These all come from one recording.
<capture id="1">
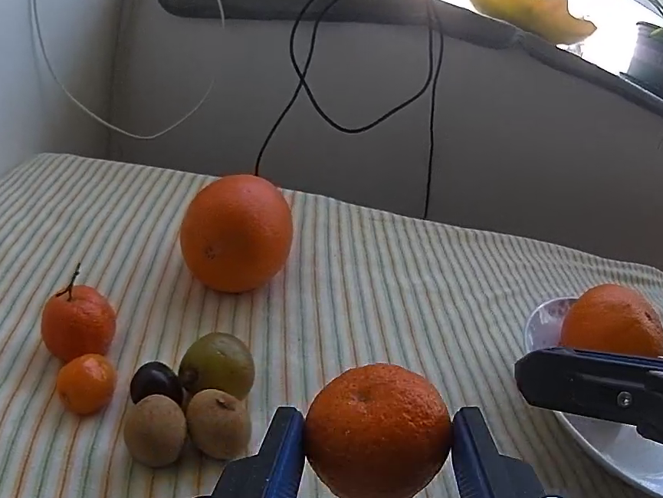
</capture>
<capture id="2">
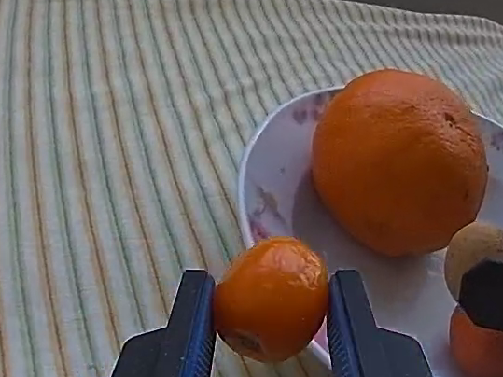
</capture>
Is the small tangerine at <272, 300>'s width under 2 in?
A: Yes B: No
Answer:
A
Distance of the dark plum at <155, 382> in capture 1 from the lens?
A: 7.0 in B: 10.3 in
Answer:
A
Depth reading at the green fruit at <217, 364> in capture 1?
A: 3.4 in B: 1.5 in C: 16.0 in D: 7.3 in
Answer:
D
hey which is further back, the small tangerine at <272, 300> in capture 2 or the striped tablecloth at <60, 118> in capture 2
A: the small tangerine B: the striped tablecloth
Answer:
B
